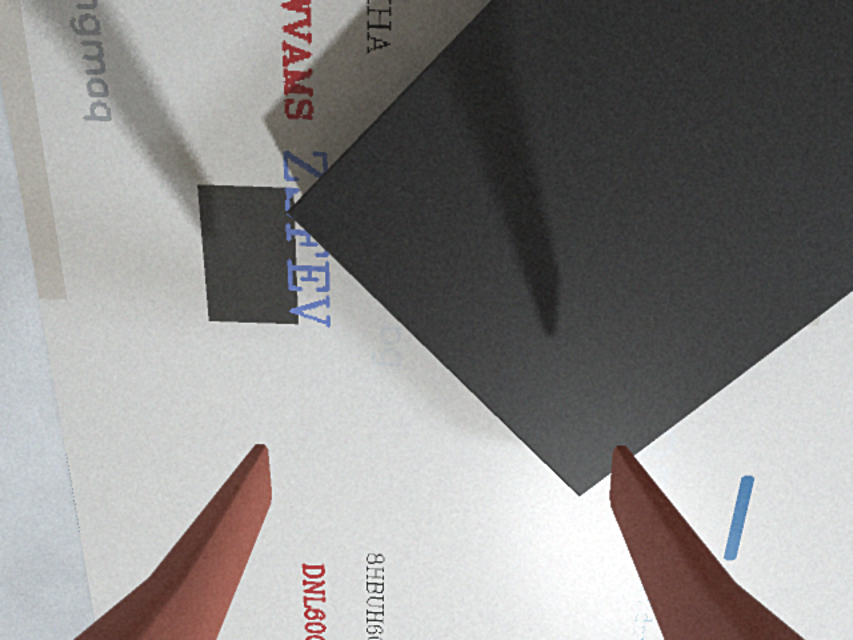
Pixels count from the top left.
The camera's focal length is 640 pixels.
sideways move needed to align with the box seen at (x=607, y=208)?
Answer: right 4.2 cm
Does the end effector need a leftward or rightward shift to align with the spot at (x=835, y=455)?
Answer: right
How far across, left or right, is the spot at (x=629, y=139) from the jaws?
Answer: right 4.6 cm
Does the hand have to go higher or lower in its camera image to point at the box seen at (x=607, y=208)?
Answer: up
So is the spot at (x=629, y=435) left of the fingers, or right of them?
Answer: right
